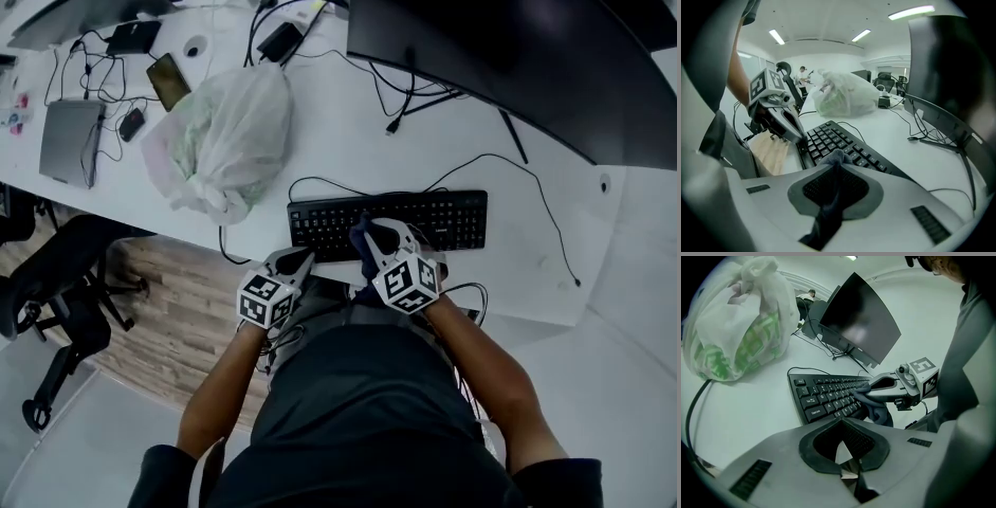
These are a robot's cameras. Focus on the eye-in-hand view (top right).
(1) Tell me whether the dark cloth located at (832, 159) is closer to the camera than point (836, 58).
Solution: Yes.
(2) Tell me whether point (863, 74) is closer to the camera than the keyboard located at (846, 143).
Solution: No.
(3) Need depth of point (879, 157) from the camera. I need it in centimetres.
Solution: 13.3 centimetres.
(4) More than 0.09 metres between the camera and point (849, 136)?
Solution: Yes.
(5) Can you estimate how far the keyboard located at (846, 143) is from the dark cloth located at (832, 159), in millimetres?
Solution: 62 millimetres.
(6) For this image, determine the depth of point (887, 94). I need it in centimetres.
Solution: 47.1 centimetres.
